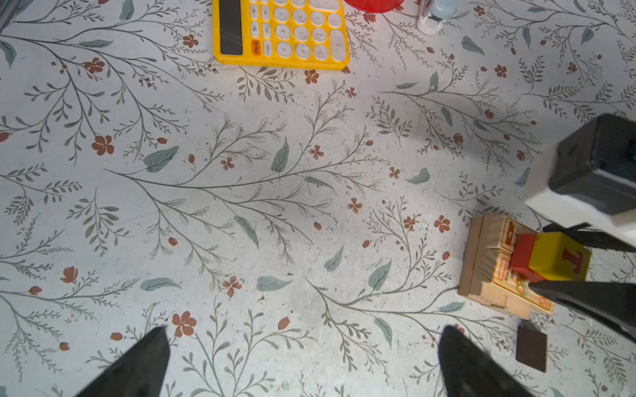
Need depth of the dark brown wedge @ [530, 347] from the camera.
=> 27.3 centimetres
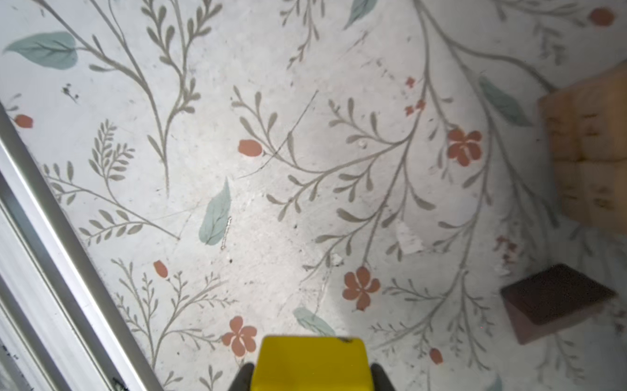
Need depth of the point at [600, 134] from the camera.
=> 10.8 centimetres
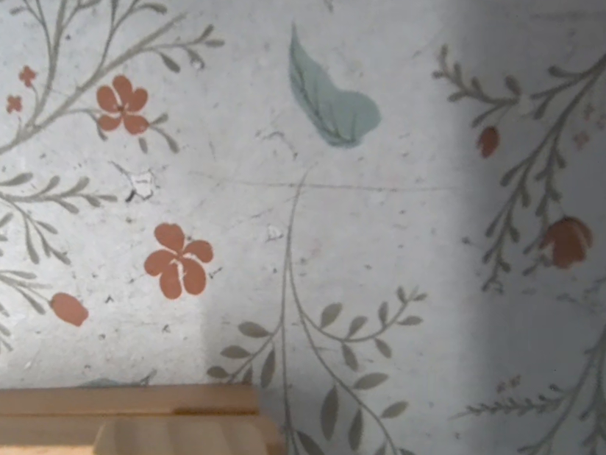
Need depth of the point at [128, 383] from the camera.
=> 11.5 centimetres
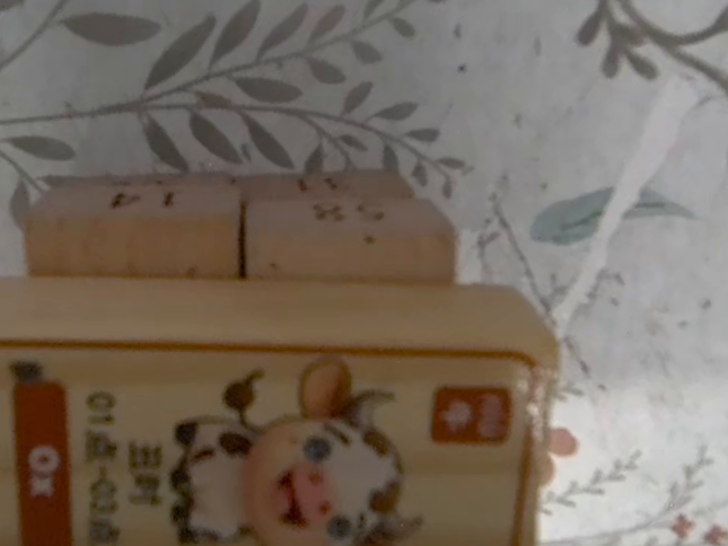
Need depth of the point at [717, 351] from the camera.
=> 13.3 centimetres
